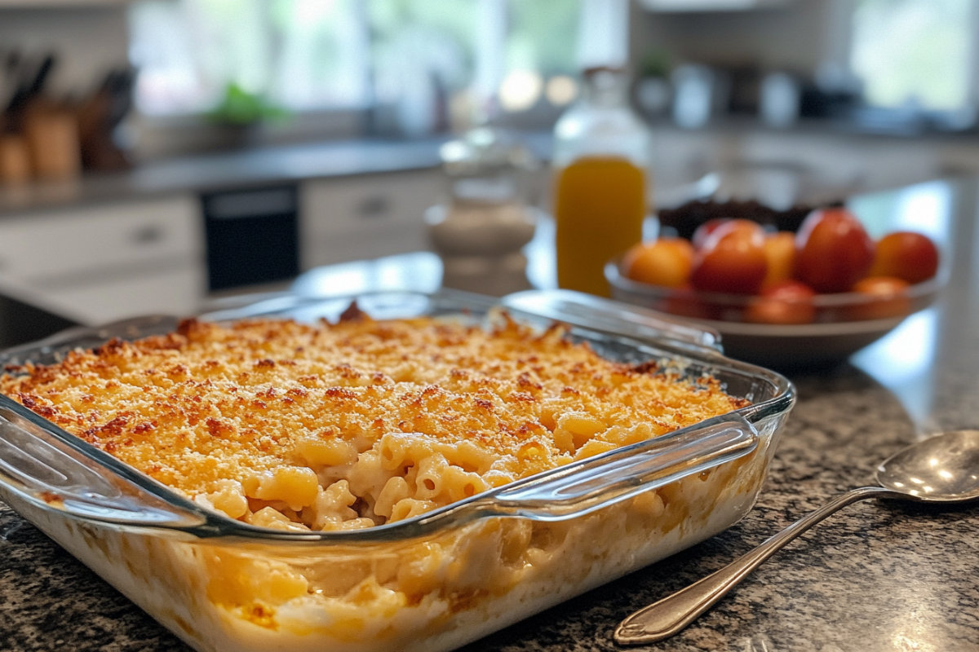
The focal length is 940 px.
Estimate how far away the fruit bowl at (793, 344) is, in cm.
104.6
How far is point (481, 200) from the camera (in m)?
1.495
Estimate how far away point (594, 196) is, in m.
1.406
